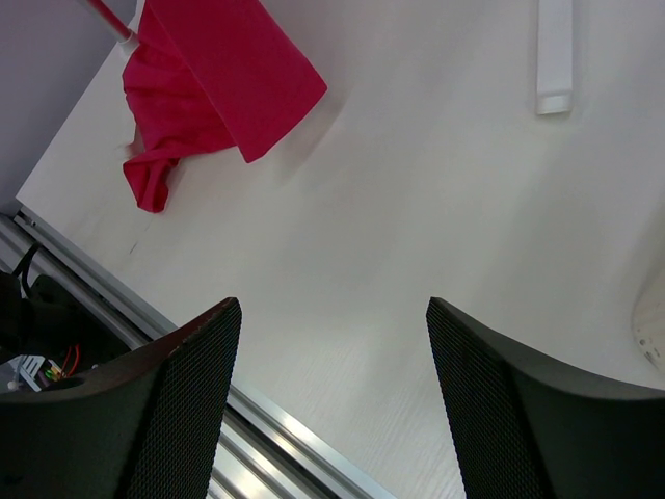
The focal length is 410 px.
Input: Sideways adjustment for the t-shirt at x=208, y=83?
Output: left by 0.112 m
Input: Does reaching the aluminium rail at x=270, y=437 mean moving the hand left or right?
Output: left
Input: How deep is the aluminium rail at x=270, y=437 relative to the fingertips, in the gripper's pointing direction?
Output: 0.034 m
Input: Going 0.5 m along the direction the fingers point: short of the t-shirt at x=208, y=83 still? Answer yes or no.
Output: no
